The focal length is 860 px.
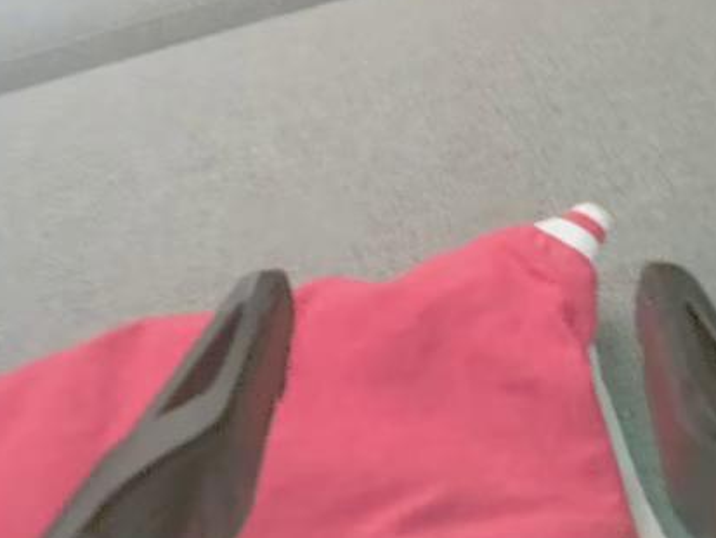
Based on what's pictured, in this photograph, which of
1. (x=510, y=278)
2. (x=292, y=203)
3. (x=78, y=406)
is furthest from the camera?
(x=292, y=203)

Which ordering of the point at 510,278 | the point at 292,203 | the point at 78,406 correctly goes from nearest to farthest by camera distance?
1. the point at 510,278
2. the point at 78,406
3. the point at 292,203

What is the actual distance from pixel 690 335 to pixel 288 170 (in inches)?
8.60

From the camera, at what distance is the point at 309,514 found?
161 millimetres

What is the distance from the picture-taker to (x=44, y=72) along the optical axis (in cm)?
64.4

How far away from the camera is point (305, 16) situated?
431 mm

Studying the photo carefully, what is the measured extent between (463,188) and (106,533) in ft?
0.653

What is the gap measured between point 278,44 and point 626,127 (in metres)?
0.192

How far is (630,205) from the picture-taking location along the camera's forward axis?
23.6cm

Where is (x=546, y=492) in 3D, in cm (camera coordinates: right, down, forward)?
(3.4, 4.0, 15.1)

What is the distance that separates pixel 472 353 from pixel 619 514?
0.042 meters

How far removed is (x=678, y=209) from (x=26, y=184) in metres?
0.246

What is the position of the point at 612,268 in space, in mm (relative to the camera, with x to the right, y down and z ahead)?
(67, 0, 220)

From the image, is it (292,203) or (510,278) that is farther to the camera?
(292,203)

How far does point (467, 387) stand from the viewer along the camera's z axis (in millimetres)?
167

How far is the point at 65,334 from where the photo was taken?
261mm

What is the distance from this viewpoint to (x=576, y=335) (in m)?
0.164

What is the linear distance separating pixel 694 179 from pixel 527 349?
10.7cm

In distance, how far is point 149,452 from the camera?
8.5cm

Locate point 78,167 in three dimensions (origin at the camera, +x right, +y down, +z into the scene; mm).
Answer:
(-108, -40, 345)

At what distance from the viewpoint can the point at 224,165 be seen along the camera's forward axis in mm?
311

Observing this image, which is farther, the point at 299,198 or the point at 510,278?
the point at 299,198

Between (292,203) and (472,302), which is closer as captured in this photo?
(472,302)
